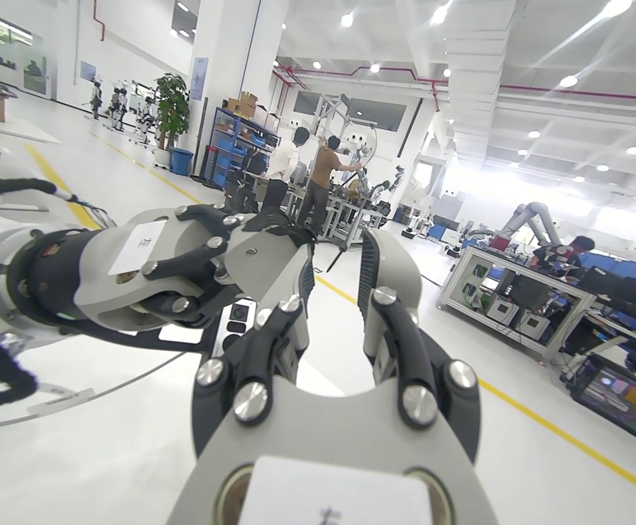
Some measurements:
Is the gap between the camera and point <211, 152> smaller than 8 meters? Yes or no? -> yes
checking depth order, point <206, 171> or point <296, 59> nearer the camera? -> point <206, 171>
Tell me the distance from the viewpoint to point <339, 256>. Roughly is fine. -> roughly 3.5 meters
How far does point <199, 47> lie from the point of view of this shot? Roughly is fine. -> roughly 3.9 meters
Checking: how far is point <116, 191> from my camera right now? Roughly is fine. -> roughly 2.7 meters
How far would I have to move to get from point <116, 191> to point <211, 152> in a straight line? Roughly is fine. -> roughly 2.1 meters
